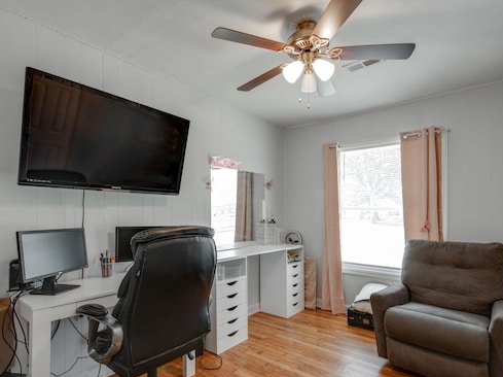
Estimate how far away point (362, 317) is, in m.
3.166
